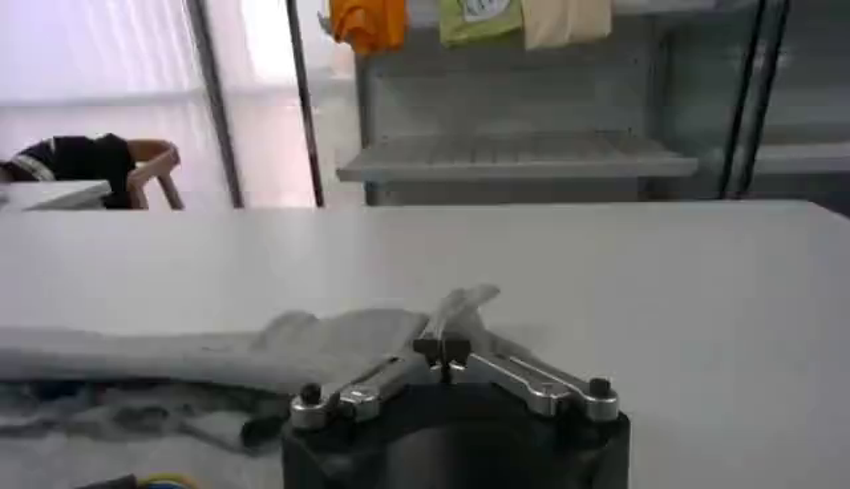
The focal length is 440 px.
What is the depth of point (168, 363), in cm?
26.6
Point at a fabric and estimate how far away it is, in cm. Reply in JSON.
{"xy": [565, 23], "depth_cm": 96.7}
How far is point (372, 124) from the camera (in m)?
1.496
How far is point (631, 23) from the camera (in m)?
1.004
